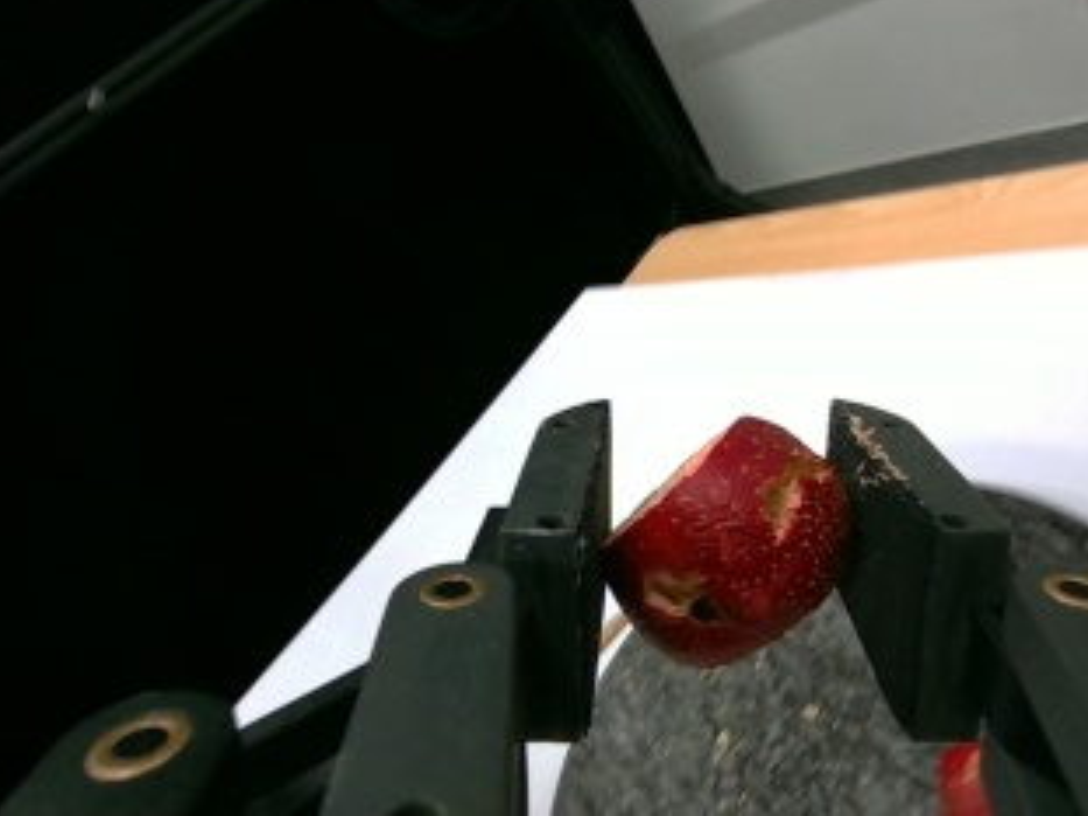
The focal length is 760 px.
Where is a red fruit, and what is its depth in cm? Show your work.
Position in the image: (722, 555)
Endpoints: (648, 638), (823, 462)
Size in pixels = sqrt((823 - 648)^2 + (638 - 462)^2) = 248 px
Actual size: about 2.9 cm
Distance from the camera = focal length * actual size / size in pixels = 760 * 2.9 / 248 = 8.9 cm
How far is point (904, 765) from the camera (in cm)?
21.8
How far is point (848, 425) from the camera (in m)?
0.095
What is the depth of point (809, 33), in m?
1.327
